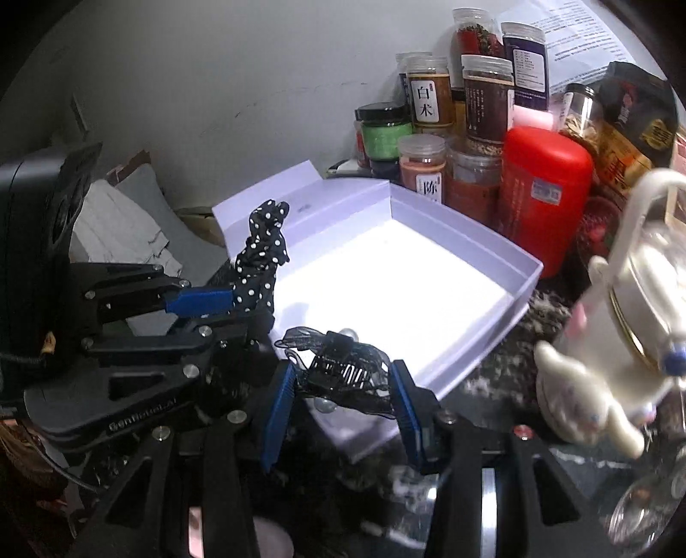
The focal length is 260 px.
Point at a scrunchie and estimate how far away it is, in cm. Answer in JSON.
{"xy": [264, 253], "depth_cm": 15.2}
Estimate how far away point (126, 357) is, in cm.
8.0
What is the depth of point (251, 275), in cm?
15.3
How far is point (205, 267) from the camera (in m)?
0.87
